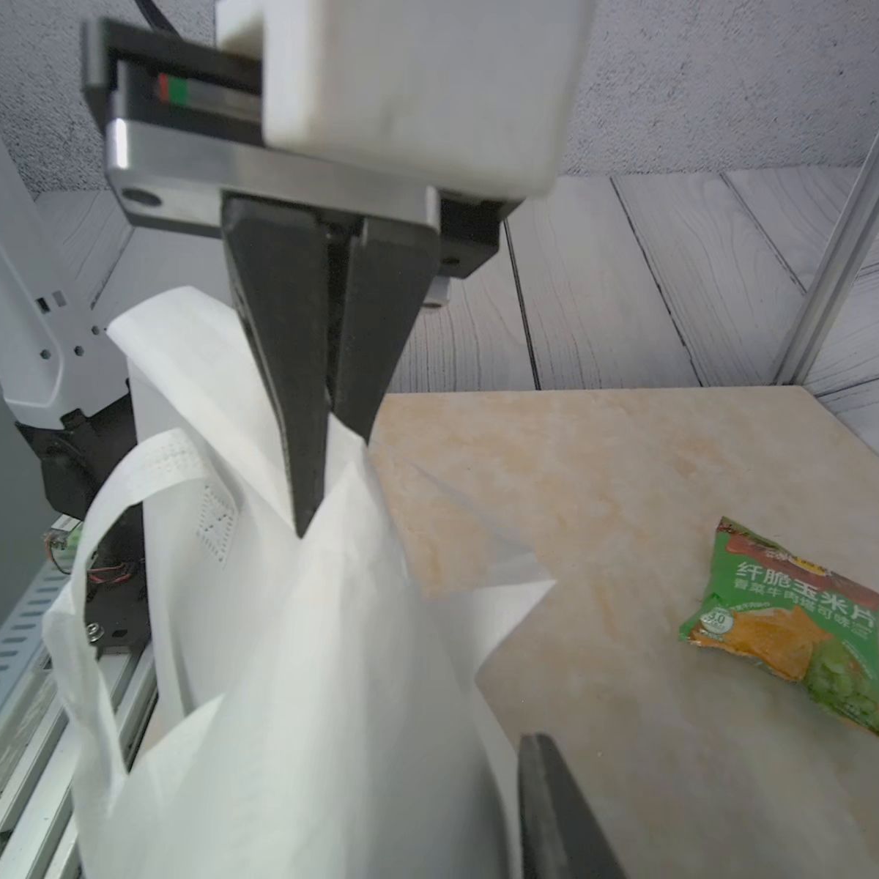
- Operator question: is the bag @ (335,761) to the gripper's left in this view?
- yep
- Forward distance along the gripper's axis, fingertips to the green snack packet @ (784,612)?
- To be level with the green snack packet @ (784,612), the gripper must still advance 205 millimetres.
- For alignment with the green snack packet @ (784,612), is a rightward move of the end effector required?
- yep
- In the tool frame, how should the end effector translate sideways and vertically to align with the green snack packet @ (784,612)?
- The in-plane displacement from the gripper axis to the green snack packet @ (784,612) amounts to 236 millimetres to the right and 149 millimetres down.
